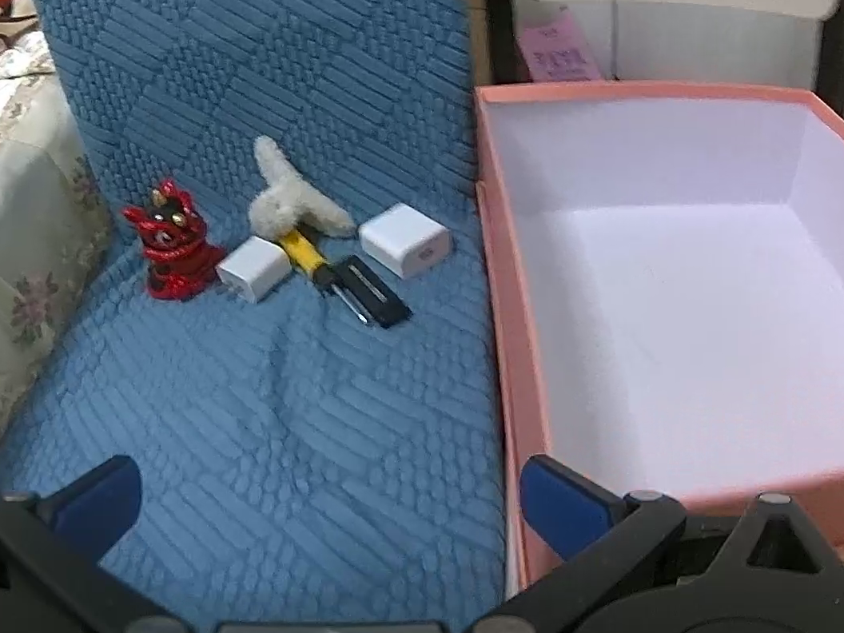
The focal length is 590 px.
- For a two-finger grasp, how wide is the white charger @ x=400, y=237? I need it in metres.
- Approx. 0.058 m
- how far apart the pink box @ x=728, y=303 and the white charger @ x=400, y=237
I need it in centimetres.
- Approx. 24.6 cm
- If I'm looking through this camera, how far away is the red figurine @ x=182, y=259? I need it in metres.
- Approx. 0.437 m
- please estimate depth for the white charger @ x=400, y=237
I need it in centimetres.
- Approx. 42.1 cm
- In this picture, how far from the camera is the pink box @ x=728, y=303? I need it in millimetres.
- Approx. 351 mm
